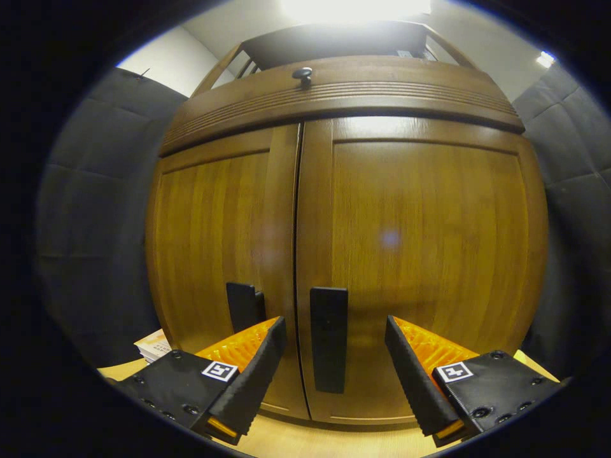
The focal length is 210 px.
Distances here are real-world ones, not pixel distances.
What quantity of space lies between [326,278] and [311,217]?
0.215 feet

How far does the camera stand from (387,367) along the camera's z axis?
15.6 cm

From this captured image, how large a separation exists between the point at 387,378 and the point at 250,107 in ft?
1.334

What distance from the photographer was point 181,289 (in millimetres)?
250

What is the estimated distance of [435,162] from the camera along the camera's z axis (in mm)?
157

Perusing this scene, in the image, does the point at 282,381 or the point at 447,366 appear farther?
the point at 282,381

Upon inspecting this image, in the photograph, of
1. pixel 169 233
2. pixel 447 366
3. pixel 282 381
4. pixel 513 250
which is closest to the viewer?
pixel 447 366

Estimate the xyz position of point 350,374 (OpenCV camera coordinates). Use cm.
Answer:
(4.1, 18.1, 16.9)

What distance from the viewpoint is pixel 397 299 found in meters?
0.160

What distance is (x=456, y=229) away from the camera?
0.481ft

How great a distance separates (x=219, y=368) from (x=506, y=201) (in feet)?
0.875

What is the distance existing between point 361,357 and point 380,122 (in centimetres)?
27.7

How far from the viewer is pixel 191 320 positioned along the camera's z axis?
24.1cm

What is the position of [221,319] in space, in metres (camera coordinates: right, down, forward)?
(-0.109, 0.125, 0.221)

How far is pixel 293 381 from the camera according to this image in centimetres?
19.0

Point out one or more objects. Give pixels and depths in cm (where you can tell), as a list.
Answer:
- black vertical handle [330, 337]
- wooden shoe cabinet [343, 82]: 19.2 cm

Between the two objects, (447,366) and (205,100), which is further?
(205,100)

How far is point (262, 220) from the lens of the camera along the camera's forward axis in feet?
0.686
